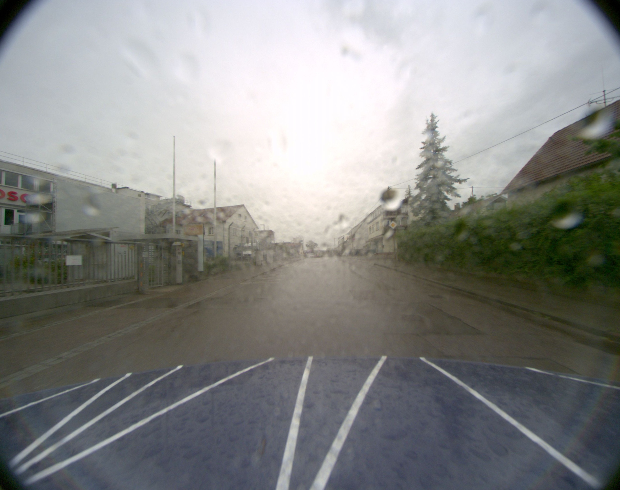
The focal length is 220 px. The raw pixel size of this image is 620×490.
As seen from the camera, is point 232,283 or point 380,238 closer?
point 232,283

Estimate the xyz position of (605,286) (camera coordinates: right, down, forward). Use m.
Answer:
(6.79, 0.89, 5.02)

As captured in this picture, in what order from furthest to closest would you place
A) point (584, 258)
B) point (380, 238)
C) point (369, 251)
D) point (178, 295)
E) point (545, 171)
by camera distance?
point (369, 251)
point (380, 238)
point (545, 171)
point (178, 295)
point (584, 258)

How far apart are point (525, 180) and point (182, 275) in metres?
24.2

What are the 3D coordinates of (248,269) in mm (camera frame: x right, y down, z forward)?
(-5195, 1813, 18058)

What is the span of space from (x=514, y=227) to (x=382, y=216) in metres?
29.7

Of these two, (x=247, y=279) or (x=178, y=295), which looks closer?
(x=178, y=295)

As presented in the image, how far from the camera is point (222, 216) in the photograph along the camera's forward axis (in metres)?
40.1

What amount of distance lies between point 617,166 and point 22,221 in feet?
157

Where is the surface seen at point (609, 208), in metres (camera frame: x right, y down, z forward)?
(6.69, -0.88, 4.88)

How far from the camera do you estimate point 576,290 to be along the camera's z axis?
18.2ft

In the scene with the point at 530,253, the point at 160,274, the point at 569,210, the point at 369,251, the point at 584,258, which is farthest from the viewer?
the point at 369,251

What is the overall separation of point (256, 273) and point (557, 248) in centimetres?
1422

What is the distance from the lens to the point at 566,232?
18.3 ft

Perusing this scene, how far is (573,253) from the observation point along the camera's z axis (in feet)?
17.6

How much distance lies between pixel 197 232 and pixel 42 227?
83.3 feet

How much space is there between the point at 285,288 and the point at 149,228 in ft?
149

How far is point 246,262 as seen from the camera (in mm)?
18746

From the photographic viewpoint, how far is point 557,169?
14.1m

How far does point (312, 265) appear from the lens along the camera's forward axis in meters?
21.1

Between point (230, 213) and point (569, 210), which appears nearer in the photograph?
point (569, 210)

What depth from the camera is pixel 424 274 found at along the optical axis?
1123cm

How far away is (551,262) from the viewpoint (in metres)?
6.03
